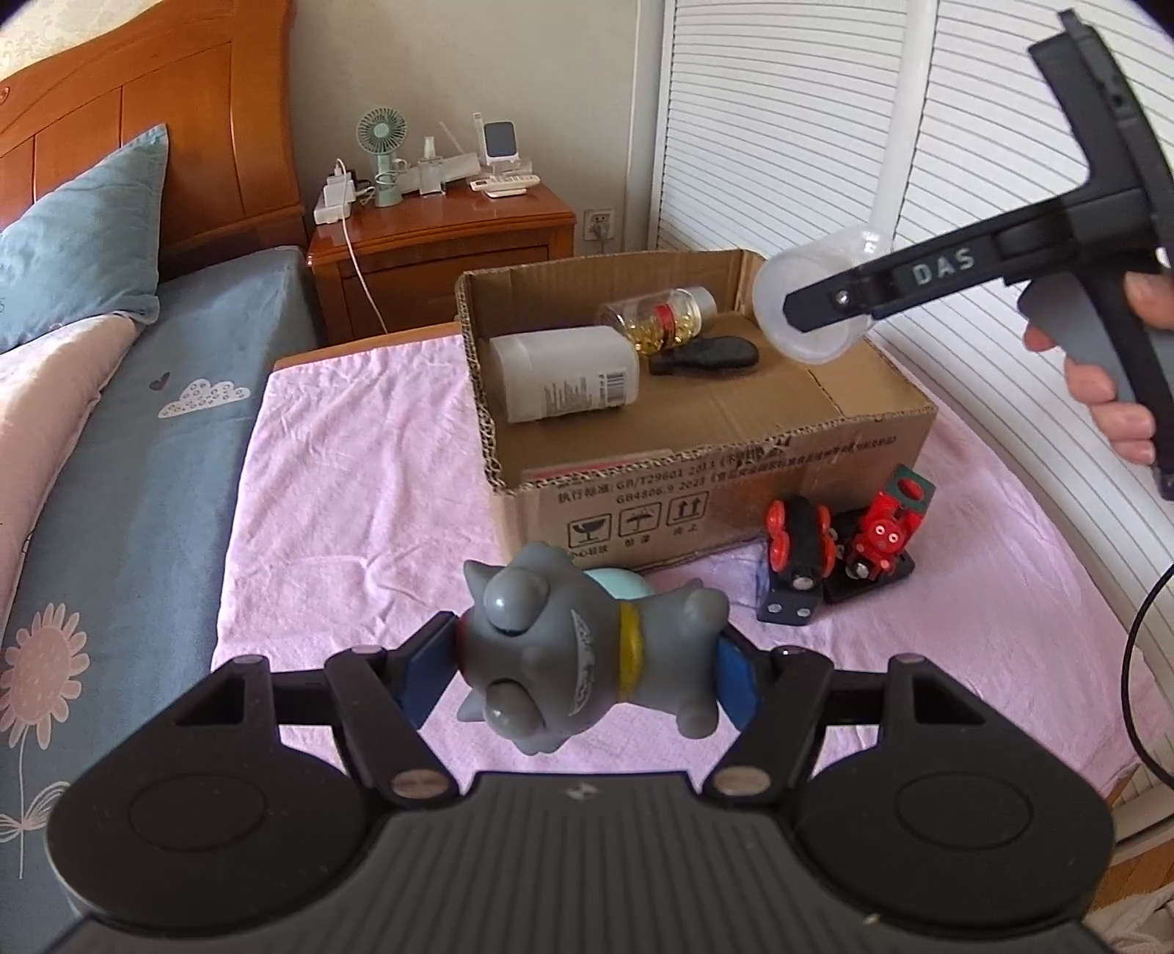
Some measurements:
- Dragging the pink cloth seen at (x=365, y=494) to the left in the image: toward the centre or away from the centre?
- away from the centre
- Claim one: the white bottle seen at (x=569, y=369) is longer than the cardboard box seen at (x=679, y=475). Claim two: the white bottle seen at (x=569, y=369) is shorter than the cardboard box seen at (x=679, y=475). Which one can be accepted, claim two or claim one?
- claim two
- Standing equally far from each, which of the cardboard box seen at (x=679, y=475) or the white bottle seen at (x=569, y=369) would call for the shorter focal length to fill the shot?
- the cardboard box
